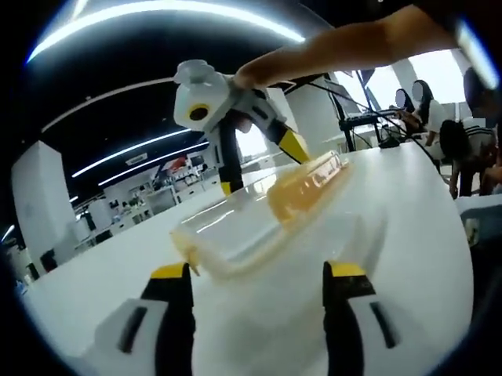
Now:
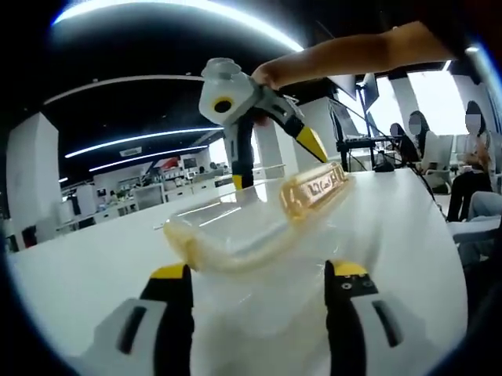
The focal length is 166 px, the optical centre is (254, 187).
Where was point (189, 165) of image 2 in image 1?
[196, 163]
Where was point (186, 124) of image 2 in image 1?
hidden
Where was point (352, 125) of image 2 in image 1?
[352, 103]
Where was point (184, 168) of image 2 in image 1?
[192, 166]
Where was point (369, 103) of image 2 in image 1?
[367, 77]
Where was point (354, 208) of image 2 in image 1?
[358, 191]
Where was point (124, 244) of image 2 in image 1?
[140, 253]
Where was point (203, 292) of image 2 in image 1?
[213, 291]
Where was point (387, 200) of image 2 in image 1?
[392, 179]
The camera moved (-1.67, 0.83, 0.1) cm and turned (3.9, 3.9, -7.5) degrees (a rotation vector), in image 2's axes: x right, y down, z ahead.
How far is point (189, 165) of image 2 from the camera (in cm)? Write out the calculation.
Same point in image 1: (196, 163)
Lens distortion: small
Without the rotation = (196, 163) rotated by (-3.9, -3.9, 7.5) degrees = (187, 166)
Disparity in x = 187 − 189 = -2 px, too small to triangulate
Depth ≈ 526.5 cm
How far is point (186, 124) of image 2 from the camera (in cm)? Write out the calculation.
Same point in image 1: hidden, so can't triangulate
Depth ≈ 452.0 cm
